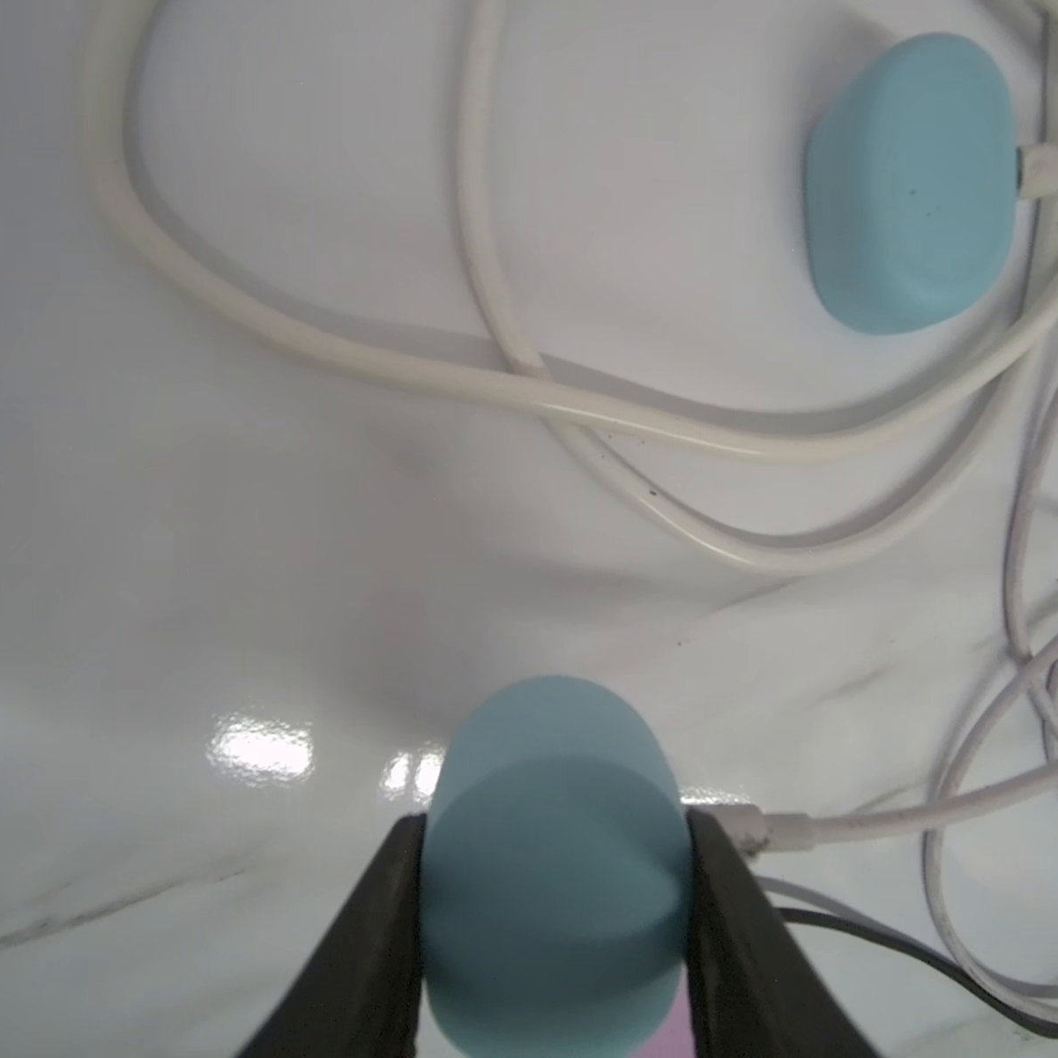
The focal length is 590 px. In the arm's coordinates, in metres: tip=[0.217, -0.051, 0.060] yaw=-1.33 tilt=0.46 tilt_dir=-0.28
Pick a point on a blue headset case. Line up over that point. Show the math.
Blue headset case: pixel (550, 889)
Where the gripper would land: (560, 851)
Gap right in the picture ≈ -0.006 m
Gap up in the picture ≈ 0.009 m, ignoring height (the point only appears below the landing spot because of the viewpoint)
Picture right, in the arm's axes = (cos(yaw), sin(yaw)) = (cos(-1.33), sin(-1.33)) = (0.238, -0.971)
Picture up, in the arm's axes = (-sin(yaw), cos(yaw)) = (0.971, 0.238)
Move = gap right × picture right + gap up × picture up = -0.006 × (0.238, -0.971) + 0.009 × (0.971, 0.238) = (0.007, 0.008) m
New position = tip + move = (0.217, -0.051) + (0.007, 0.008) = (0.224, -0.043) m
Length of the move = √(0.007² + 0.008²) = 0.011 m
Lined up before moving (within 0.02 m)? 0.011 < 0.02, so yes
